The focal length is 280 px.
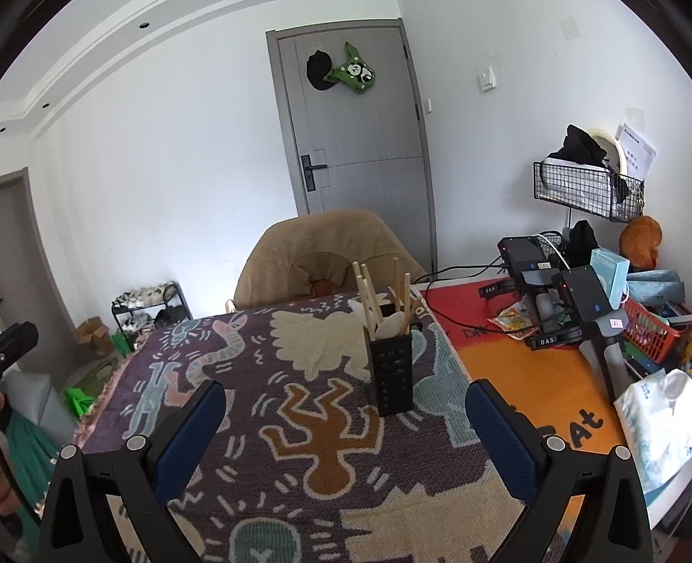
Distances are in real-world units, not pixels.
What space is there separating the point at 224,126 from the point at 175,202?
0.612m

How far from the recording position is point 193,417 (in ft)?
0.259

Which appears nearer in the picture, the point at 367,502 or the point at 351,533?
the point at 351,533

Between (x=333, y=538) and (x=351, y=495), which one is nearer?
(x=333, y=538)

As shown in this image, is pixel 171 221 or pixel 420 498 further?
pixel 171 221

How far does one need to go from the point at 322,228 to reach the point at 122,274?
2.016m

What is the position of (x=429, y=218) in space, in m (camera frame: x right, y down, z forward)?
(0.556, -0.428, 1.828)

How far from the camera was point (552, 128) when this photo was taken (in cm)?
56.0

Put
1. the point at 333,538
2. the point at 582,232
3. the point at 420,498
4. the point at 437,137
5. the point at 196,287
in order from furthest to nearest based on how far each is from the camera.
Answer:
the point at 196,287
the point at 437,137
the point at 582,232
the point at 420,498
the point at 333,538

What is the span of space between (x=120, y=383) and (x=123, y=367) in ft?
0.193

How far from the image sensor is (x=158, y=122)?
1407mm

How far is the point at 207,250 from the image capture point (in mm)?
1805

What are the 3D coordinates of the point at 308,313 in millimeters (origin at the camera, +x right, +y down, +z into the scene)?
(-80, 68, 604)

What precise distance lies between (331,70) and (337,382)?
1.669 metres

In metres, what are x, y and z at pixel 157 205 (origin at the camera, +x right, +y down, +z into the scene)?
(-1.322, -0.560, 1.640)

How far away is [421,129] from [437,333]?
1.579 meters

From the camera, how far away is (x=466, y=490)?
0.211 meters

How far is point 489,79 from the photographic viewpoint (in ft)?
2.452

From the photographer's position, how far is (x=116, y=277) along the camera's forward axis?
1805mm

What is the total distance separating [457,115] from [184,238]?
6.032ft

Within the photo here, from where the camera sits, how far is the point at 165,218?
168.4 centimetres

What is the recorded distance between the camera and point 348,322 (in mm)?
550

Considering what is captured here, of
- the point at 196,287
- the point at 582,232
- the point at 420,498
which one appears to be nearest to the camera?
the point at 420,498
